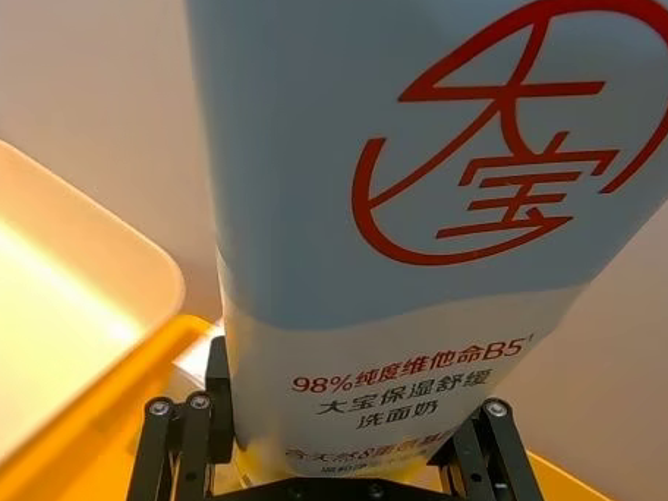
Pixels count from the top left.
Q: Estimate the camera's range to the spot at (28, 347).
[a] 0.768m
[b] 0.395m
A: b
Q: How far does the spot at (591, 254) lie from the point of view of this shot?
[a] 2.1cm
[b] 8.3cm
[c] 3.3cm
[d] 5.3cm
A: b
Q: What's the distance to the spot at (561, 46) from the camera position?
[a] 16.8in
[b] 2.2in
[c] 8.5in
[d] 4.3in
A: b
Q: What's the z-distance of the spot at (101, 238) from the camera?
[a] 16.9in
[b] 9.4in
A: a
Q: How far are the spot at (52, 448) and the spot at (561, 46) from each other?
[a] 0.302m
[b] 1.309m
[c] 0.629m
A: a
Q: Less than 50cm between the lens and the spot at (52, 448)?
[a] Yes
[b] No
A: a
